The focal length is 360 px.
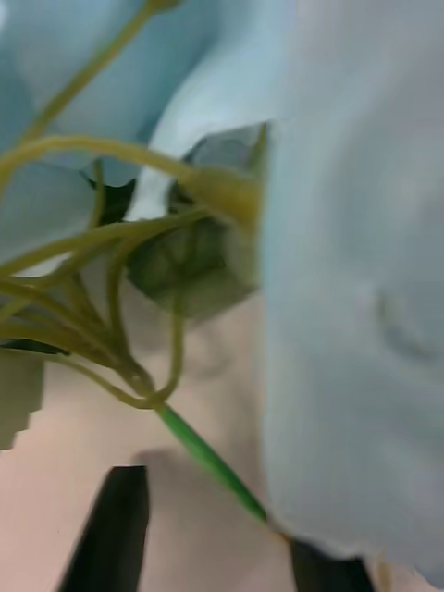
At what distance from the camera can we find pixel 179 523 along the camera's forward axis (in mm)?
117

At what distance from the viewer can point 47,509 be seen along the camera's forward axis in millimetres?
111

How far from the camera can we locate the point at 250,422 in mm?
112

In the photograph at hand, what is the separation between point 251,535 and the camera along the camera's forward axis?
0.394 feet

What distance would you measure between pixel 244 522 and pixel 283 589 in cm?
3.3

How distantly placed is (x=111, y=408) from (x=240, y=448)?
42 millimetres

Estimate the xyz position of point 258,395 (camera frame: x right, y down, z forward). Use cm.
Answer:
(1.2, 3.0, 11.0)

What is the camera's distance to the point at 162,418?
106mm

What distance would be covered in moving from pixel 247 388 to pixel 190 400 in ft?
0.058

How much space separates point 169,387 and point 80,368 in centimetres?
2.6

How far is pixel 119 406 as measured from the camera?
0.350ft

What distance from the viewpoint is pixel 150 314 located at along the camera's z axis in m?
0.102

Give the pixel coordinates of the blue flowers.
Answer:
[351, 305]

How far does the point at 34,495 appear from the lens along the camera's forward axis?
10.9cm

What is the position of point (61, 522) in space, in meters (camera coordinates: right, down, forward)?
(-0.049, 0.071, 0.112)
